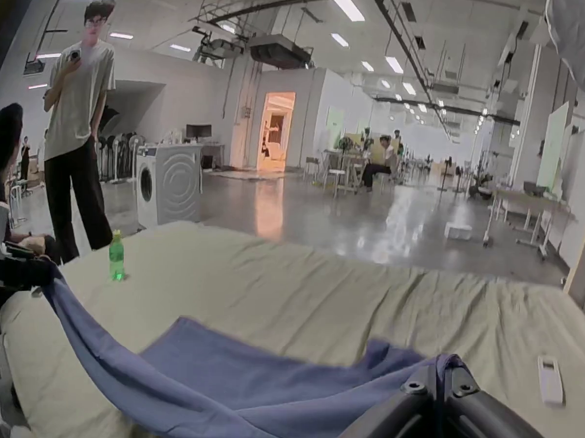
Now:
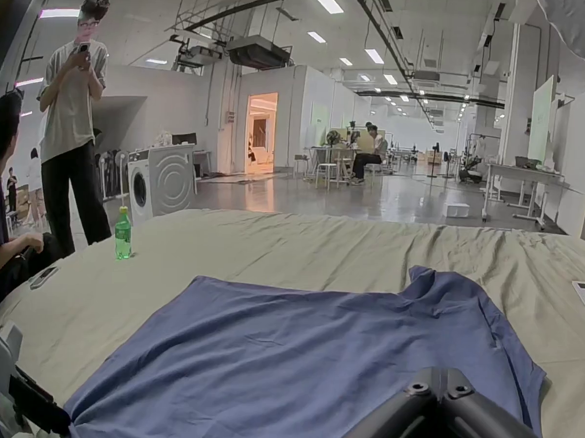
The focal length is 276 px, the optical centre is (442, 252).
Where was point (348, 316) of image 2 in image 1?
[298, 387]
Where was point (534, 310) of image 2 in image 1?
hidden
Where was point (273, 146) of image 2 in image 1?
[288, 145]
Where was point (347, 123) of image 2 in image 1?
[362, 129]
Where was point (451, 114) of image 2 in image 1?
[468, 126]
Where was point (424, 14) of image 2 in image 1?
[447, 26]
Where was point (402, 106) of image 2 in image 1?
[420, 115]
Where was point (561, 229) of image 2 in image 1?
[562, 262]
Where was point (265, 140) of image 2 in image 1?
[280, 137]
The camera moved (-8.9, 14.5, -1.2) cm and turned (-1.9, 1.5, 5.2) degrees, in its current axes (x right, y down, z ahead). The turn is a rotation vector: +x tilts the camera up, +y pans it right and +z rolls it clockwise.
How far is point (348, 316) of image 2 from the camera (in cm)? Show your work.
In image 1: (298, 387)
Lens distortion: too large to triangulate
Depth by eye ≈ 43.3 cm
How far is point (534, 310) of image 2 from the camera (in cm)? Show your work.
In image 1: hidden, so can't triangulate
Depth by eye ≈ 52.1 cm
